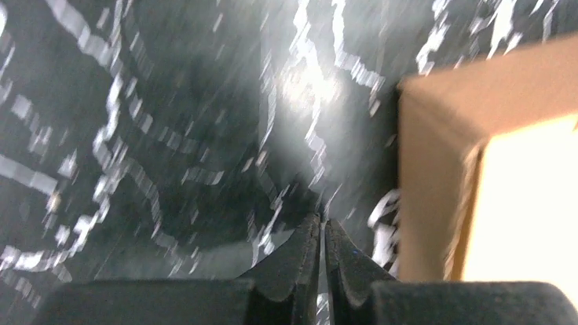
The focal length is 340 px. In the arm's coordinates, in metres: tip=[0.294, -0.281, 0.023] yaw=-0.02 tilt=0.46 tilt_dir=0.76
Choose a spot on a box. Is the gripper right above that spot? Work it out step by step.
Box: at (532, 135)
Where the gripper would land: (317, 216)
Offset right in the image ≈ 0.046 m
Offset up in the image ≈ 0.056 m
Image right, in the arm's axes = (cos(yaw), sin(yaw)) = (cos(-0.02), sin(-0.02)) = (1.000, -0.020)
Image up, in the arm's axes = (-sin(yaw), cos(yaw)) = (0.020, 1.000)
Move = offset right × image right + offset up × image up = 0.046 × (1.000, -0.020) + 0.056 × (0.020, 1.000) = (0.047, 0.055) m
Goal = tip + move = (0.294, -0.281) + (0.047, 0.055) = (0.341, -0.226) m
Distance to move = √(0.047² + 0.055²) = 0.072 m
Lined up (within 0.02 m)? 0.072 ≥ 0.02, so no
